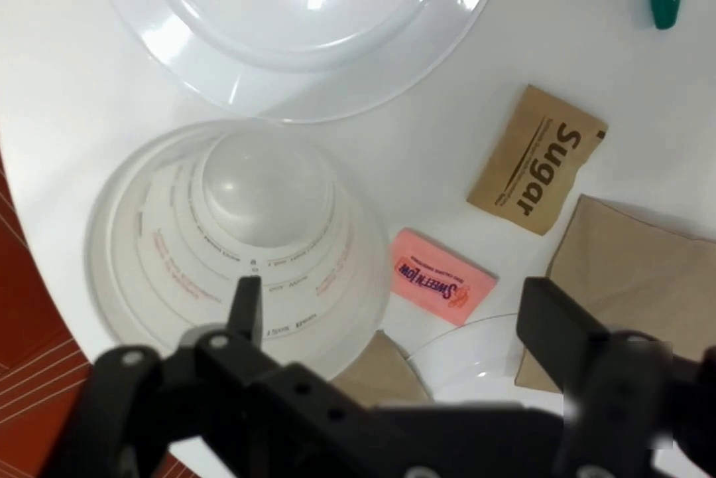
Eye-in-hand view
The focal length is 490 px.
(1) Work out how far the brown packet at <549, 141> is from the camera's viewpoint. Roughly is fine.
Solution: 0.24 m
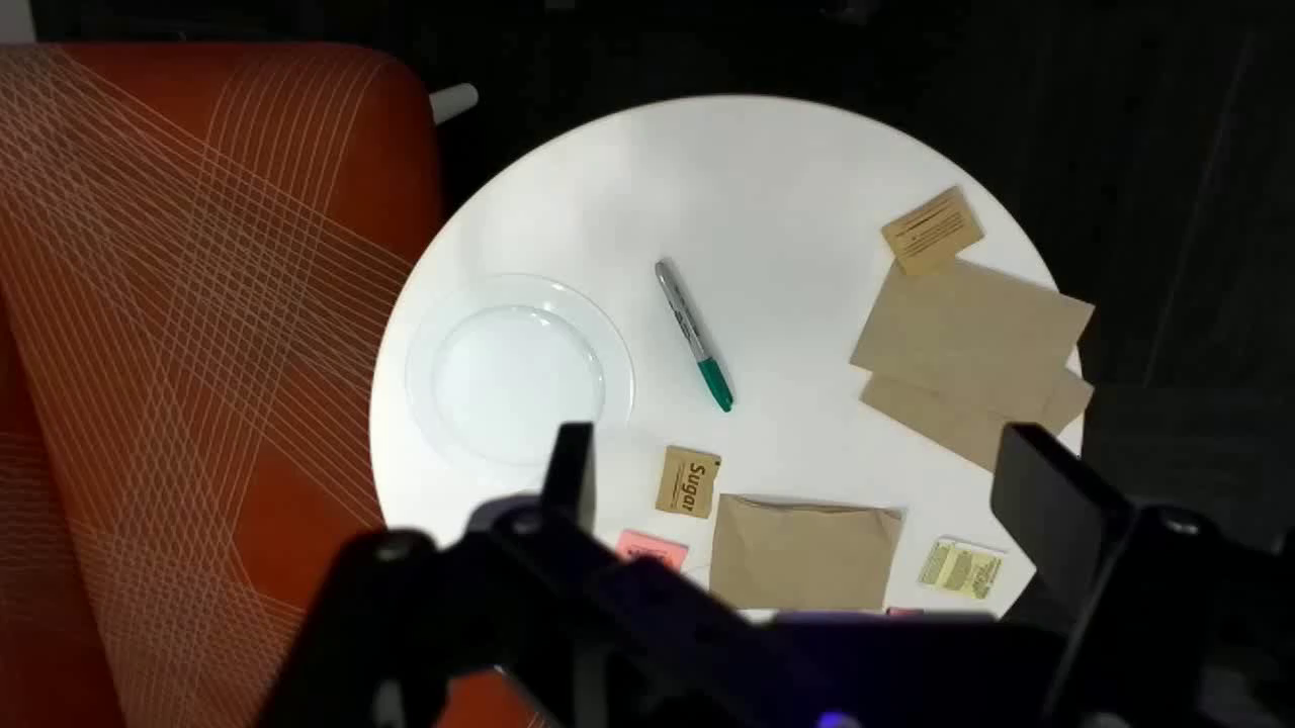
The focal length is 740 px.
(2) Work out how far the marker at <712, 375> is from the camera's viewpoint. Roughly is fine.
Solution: 0.60 m
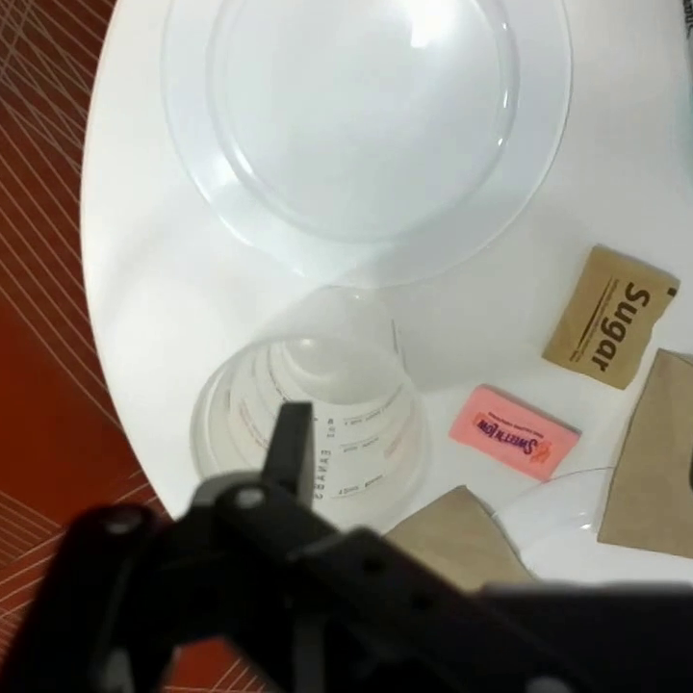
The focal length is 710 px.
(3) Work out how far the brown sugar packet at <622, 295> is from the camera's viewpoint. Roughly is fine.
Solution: 0.35 m
